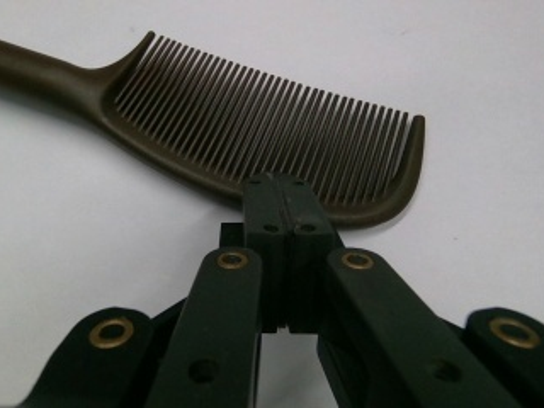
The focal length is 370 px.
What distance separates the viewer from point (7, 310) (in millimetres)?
100

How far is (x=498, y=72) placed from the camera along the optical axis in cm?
14.5

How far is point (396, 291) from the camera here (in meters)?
0.063

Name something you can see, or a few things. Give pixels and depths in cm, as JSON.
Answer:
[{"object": "dark brown comb", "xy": [262, 128], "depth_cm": 11.8}]

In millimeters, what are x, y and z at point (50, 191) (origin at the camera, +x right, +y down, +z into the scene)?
(-73, -4, 116)

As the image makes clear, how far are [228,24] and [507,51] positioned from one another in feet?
0.363

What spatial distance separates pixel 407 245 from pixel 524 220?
0.039 metres

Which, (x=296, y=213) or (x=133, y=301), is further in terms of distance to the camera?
(x=133, y=301)

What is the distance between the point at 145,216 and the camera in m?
0.114

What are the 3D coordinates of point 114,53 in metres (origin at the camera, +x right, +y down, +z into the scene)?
(-0.063, -0.060, 0.143)

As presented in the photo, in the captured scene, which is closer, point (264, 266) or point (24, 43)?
point (264, 266)

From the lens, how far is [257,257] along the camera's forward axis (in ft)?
0.224

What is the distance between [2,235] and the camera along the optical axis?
109mm

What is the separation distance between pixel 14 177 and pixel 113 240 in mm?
43

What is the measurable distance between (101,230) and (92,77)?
5.0 centimetres

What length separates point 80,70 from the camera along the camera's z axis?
0.386 ft

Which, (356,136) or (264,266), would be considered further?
(356,136)

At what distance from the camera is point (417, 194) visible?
0.121 m
